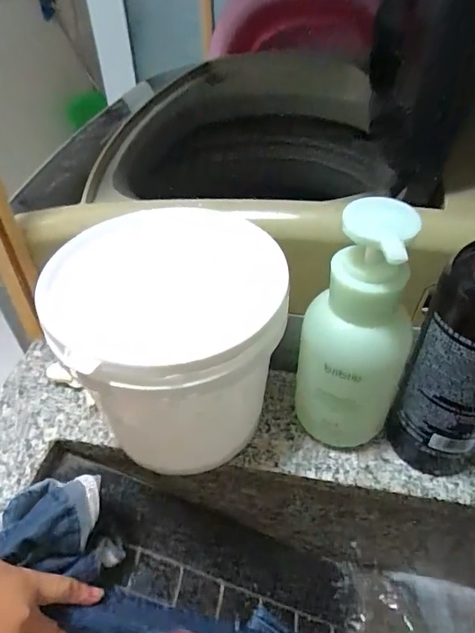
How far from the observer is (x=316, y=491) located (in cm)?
37.8

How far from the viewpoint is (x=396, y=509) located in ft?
1.223

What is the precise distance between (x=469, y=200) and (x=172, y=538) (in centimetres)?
37.9

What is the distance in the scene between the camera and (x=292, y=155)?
76.4 cm

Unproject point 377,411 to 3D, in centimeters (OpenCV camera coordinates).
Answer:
(10.2, 6.9, 32.9)

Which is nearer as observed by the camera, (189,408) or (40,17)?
(189,408)

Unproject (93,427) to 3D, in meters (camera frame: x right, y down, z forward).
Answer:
(-0.124, 0.096, 0.391)

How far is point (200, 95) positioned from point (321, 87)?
6.98 inches

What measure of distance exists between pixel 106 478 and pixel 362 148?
2.041ft

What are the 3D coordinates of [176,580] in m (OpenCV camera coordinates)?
(-0.053, 0.229, 0.391)

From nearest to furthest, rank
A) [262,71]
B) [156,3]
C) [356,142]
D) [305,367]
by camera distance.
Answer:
[305,367] < [262,71] < [356,142] < [156,3]

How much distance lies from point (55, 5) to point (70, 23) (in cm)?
8.8

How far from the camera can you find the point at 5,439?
0.384 m

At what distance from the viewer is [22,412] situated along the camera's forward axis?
405 mm

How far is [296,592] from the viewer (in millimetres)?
439

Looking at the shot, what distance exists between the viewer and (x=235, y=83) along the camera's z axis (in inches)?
25.52

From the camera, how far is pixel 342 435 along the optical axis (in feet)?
1.153

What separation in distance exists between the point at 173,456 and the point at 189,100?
559mm

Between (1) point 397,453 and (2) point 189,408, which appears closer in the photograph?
(2) point 189,408

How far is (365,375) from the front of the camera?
0.993 feet

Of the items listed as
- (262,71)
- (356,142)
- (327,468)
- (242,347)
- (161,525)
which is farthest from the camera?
(356,142)

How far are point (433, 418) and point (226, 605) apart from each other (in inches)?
9.80

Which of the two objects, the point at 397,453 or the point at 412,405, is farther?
the point at 397,453
